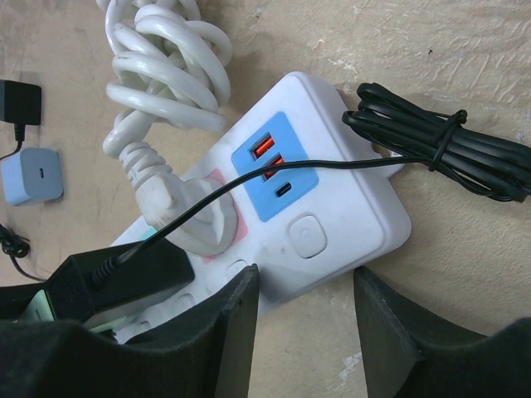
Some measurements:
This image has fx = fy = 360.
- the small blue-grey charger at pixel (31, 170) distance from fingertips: 0.266 metres
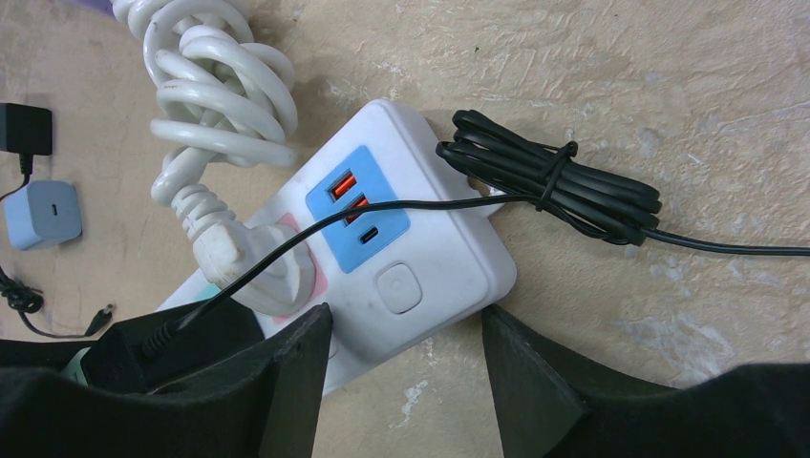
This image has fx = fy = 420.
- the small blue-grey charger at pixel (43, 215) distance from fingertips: 0.283 metres
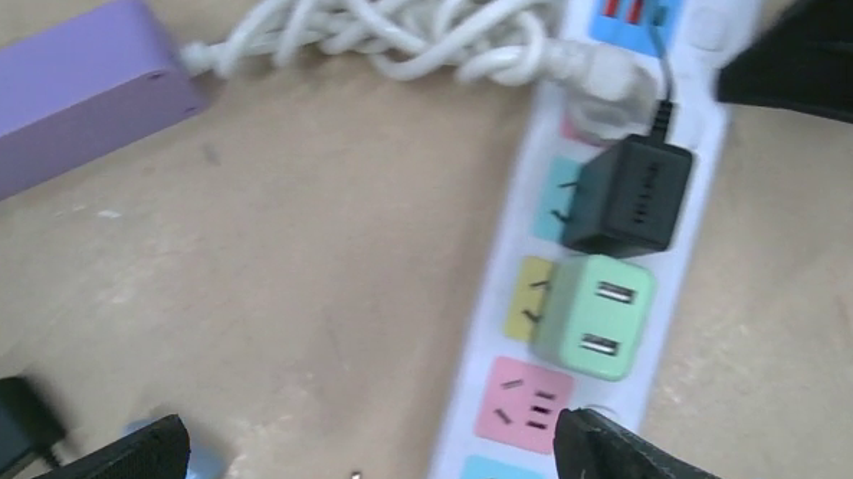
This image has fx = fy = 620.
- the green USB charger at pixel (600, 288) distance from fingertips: 0.098 metres
